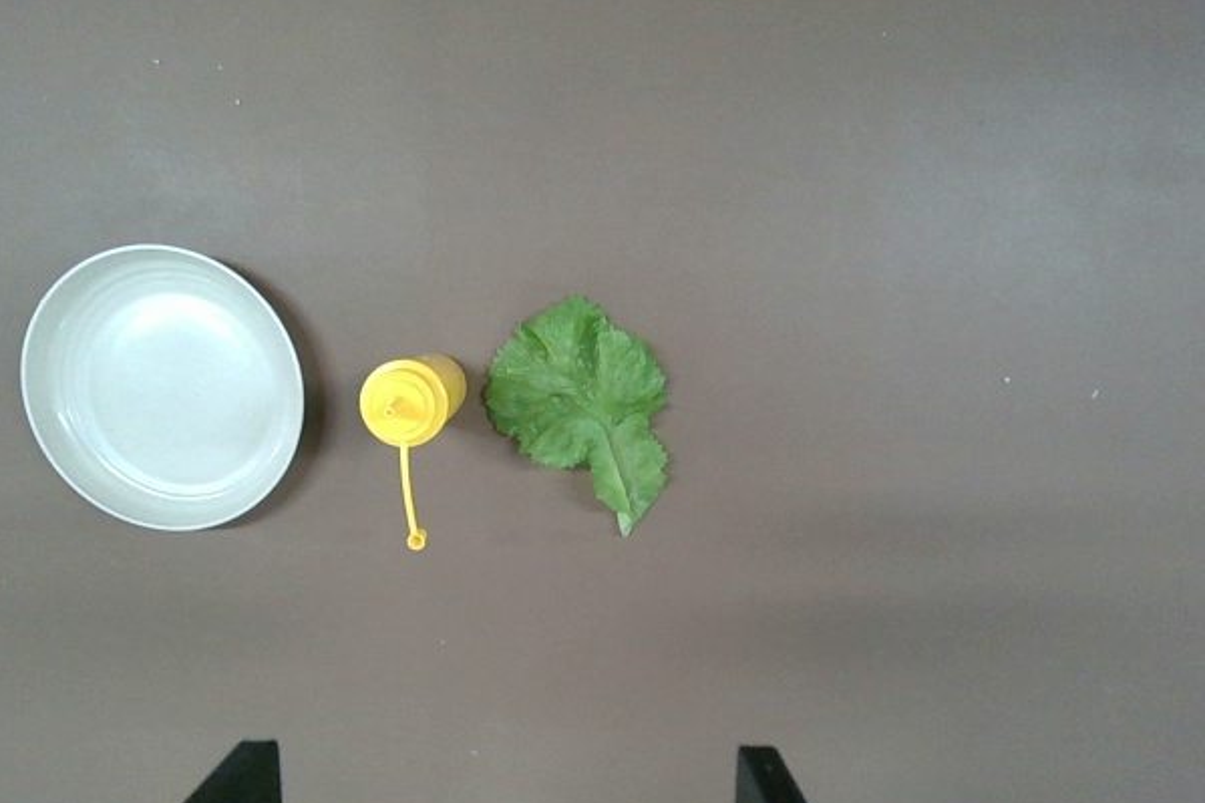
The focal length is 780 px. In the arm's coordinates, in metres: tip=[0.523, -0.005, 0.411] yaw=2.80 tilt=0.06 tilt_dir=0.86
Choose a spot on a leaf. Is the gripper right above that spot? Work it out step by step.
Leaf: at (576, 385)
Going straight down, the gripper lands at: (557, 470)
Offset right in the image ≈ 0.014 m
Offset up in the image ≈ 0.058 m
Image right, in the arm's axes = (cos(yaw), sin(yaw)) = (cos(2.80), sin(2.80)) = (-0.942, 0.335)
Image up, in the arm's axes = (-sin(yaw), cos(yaw)) = (-0.335, -0.942)
Move = offset right · image right + offset up · image up = 0.014 · (-0.942, 0.335) + 0.058 · (-0.335, -0.942) = (-0.033, -0.050) m
Goal = tip + move = (0.523, -0.005) + (-0.033, -0.050) = (0.490, -0.055) m
Distance to move = √((-0.033)² + (-0.050)²) = 0.060 m
Lined up (within 0.02 m)? 0.060 ≥ 0.02, so no
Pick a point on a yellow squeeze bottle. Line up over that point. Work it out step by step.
Yellow squeeze bottle: at (411, 397)
Going straight down, the gripper lands at: (557, 470)
Offset right in the image ≈ -0.073 m
Offset up in the image ≈ 0.061 m
Image right, in the arm's axes = (cos(yaw), sin(yaw)) = (cos(2.80), sin(2.80)) = (-0.942, 0.335)
Image up, in the arm's axes = (-sin(yaw), cos(yaw)) = (-0.335, -0.942)
Move = offset right · image right + offset up · image up = -0.073 · (-0.942, 0.335) + 0.061 · (-0.335, -0.942) = (0.048, -0.082) m
Goal = tip + move = (0.523, -0.005) + (0.048, -0.082) = (0.571, -0.087) m
Distance to move = √(0.048² + (-0.082)²) = 0.095 m
Lined up before the move (within 0.02 m)? 0.095 ≥ 0.02, so no
